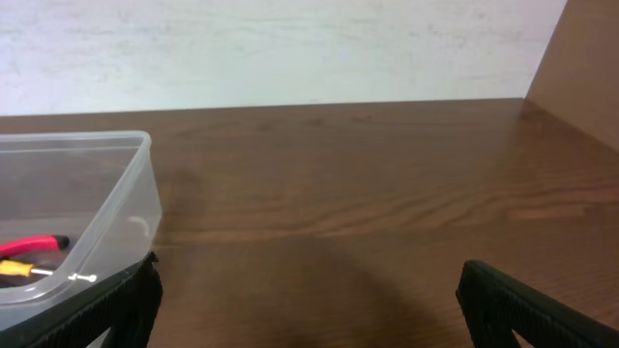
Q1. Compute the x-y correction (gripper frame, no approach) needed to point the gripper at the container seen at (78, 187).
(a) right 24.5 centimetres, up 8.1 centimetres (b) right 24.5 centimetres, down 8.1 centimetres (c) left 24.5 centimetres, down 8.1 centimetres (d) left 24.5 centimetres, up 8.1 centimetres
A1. (c)

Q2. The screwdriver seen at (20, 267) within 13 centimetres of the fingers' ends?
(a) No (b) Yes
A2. (a)

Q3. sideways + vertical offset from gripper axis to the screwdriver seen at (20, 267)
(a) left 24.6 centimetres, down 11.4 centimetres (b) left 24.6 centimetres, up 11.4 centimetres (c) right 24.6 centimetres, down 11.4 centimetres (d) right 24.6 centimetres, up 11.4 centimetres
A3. (a)

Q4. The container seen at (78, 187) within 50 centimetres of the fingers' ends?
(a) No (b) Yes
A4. (b)

